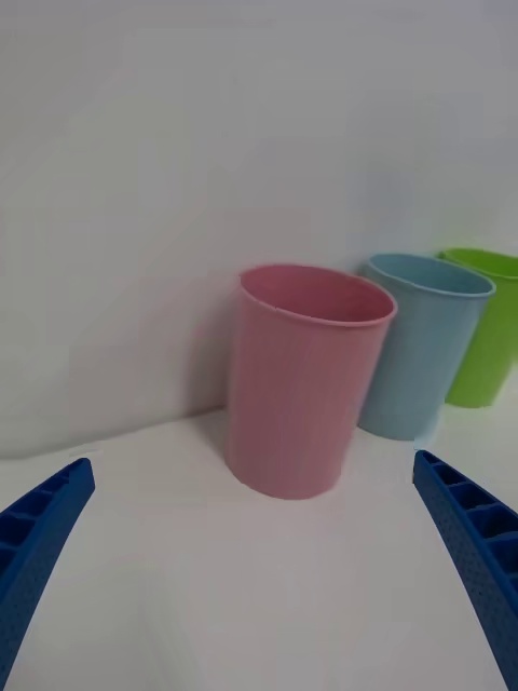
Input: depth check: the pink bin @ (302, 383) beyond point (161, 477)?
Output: no
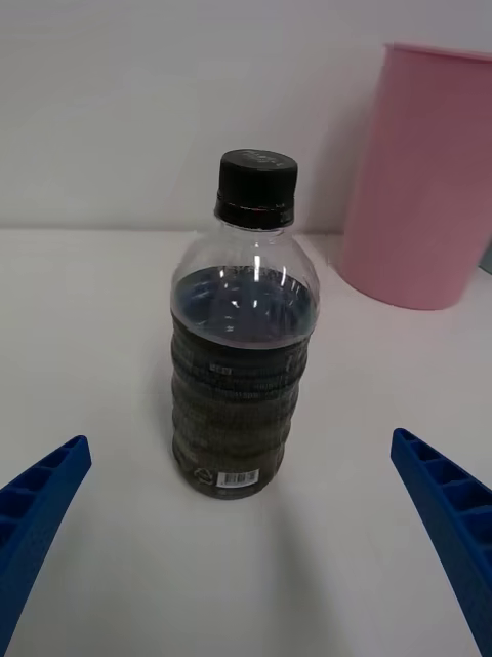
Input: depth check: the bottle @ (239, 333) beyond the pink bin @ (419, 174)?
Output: no
